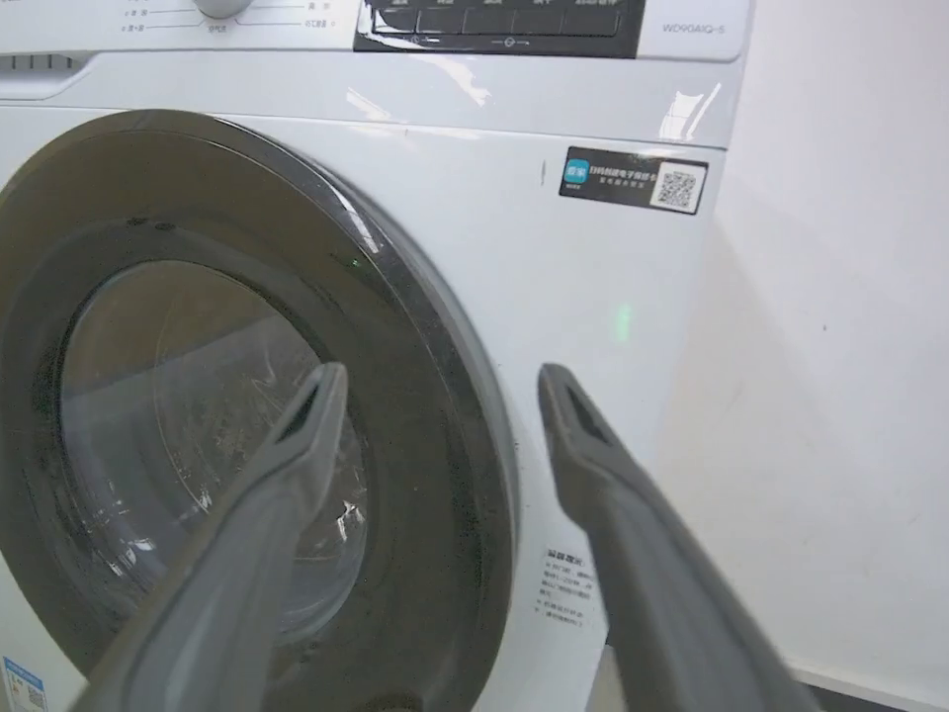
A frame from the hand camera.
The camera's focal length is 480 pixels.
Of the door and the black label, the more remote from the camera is the door.
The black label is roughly 0.024 m across.
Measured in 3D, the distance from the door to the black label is 0.394 m.
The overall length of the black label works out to 0.065 m.
